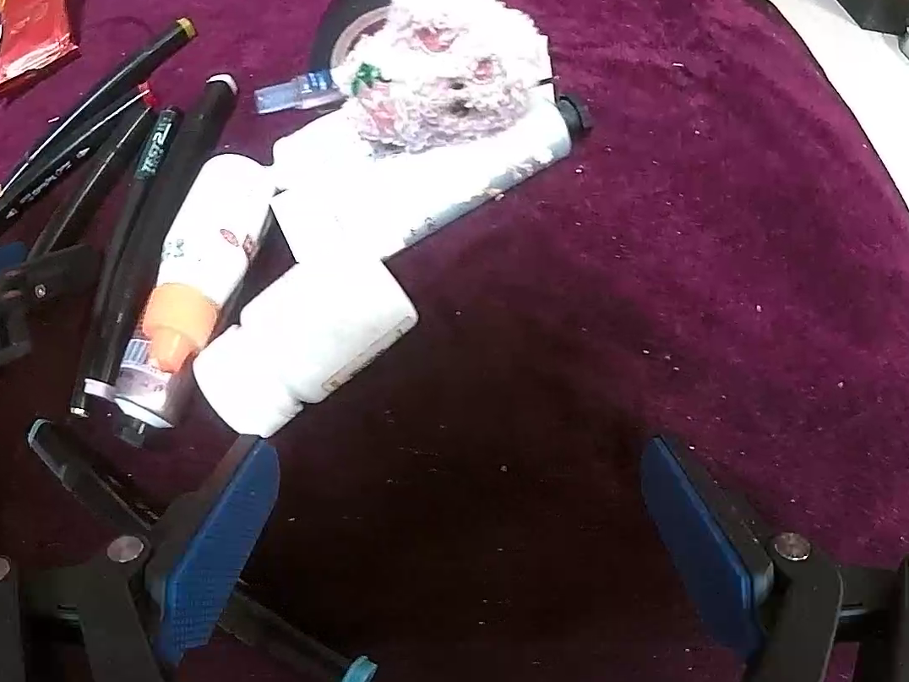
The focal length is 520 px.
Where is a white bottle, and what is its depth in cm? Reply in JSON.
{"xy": [307, 348], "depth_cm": 12.7}
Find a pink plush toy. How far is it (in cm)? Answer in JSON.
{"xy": [443, 65], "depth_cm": 12.1}
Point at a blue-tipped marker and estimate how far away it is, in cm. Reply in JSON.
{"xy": [294, 641], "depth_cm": 11.1}
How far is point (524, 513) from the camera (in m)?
0.130
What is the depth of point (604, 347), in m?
0.145
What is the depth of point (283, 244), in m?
0.172
